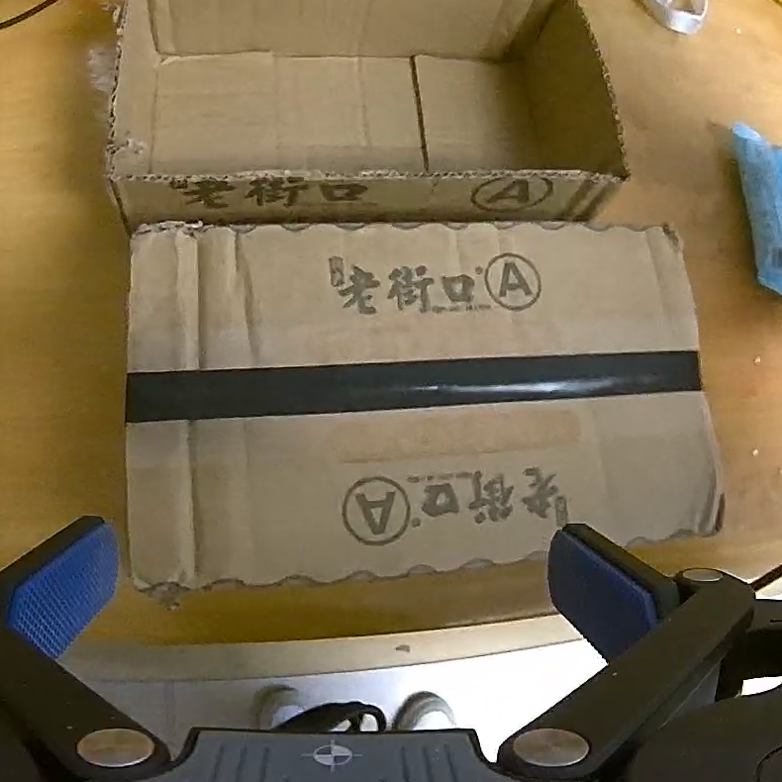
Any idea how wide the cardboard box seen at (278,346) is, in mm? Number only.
124
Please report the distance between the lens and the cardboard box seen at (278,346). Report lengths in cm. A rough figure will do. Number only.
25
